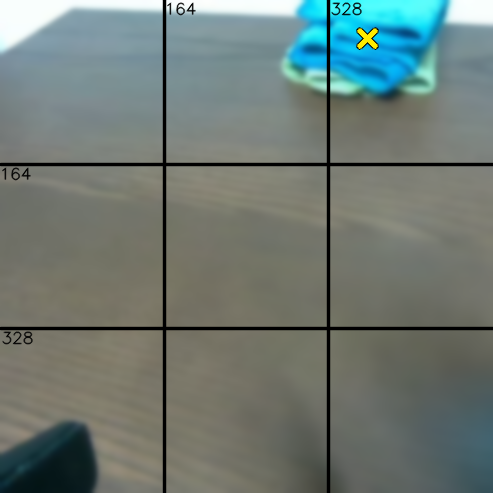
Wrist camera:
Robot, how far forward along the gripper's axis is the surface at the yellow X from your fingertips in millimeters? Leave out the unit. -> 386
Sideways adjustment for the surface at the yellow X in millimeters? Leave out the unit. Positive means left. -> -42
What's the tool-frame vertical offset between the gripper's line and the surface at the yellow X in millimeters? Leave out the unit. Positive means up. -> 68
